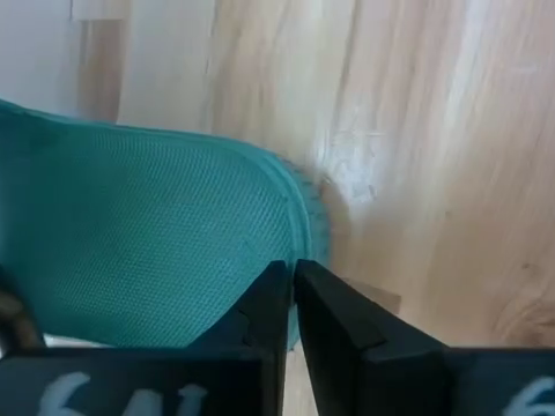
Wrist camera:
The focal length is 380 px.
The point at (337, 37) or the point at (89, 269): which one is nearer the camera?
the point at (337, 37)

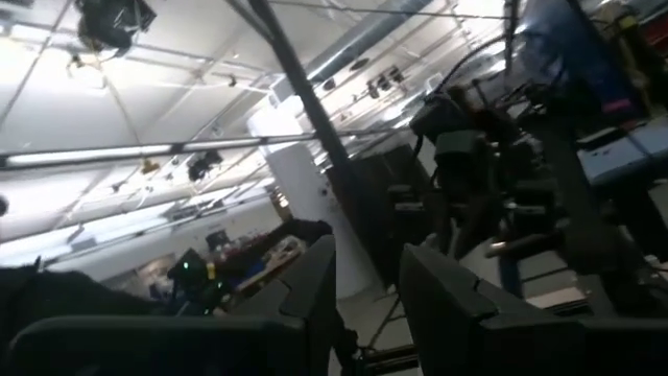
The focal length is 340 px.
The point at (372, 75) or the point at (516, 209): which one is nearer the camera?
the point at (516, 209)

